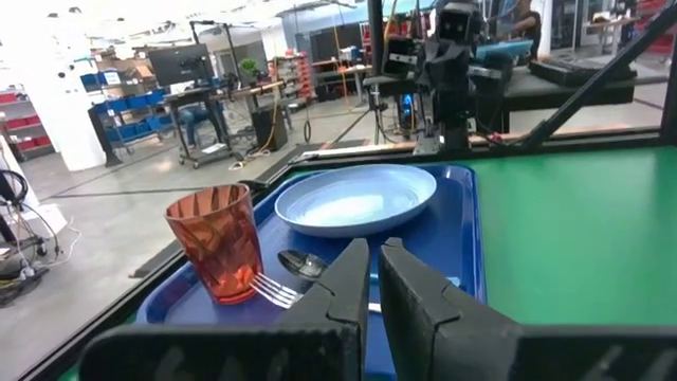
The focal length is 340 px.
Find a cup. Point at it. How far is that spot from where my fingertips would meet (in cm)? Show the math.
Where the fingertips would meet: pixel (373, 254), depth ≈ 11.0 cm
Cup: pixel (209, 217), depth ≈ 33.6 cm
Ahead = object depth - fingertip depth = 33.6 - 11.0 = 22.6 cm
Right of the fingertips ≈ -13.9 cm
Down from the fingertips ≈ 0.4 cm
Distance = √(ahead² + right² + down²) = √(22.6² + (-13.9)² + 0.4²) = 26.5 cm
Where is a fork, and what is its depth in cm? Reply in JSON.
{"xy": [280, 295], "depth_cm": 37.6}
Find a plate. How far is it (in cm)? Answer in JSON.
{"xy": [349, 202], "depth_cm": 57.5}
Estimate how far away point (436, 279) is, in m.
0.08
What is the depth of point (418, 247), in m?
0.42
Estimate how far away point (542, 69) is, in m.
1.09
